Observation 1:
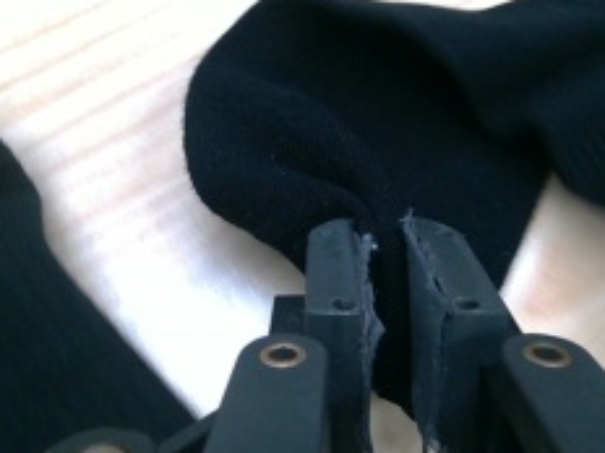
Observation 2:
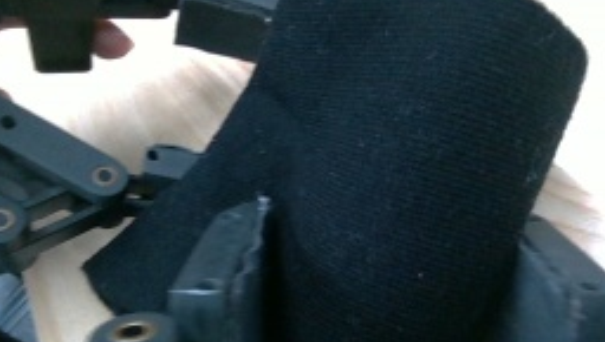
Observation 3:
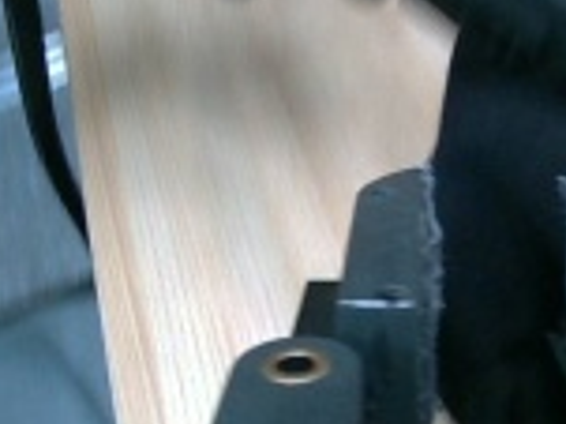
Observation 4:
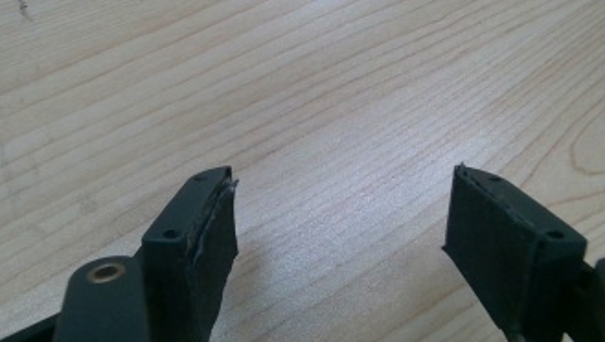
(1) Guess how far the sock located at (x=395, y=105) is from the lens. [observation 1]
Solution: Roughly 11.9 cm
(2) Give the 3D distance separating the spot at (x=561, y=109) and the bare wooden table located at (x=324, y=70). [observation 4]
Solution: Roughly 8.7 cm
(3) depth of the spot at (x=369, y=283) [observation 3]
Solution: Roughly 7.8 cm
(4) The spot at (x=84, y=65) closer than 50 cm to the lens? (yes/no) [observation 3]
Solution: Yes
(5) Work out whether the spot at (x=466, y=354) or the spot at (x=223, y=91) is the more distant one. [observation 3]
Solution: The spot at (x=223, y=91)
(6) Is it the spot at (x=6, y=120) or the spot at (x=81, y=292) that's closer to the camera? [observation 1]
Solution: The spot at (x=81, y=292)
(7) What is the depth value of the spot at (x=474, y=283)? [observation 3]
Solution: Roughly 9.6 cm
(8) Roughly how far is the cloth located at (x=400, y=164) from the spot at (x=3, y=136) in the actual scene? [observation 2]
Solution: Roughly 8.7 cm
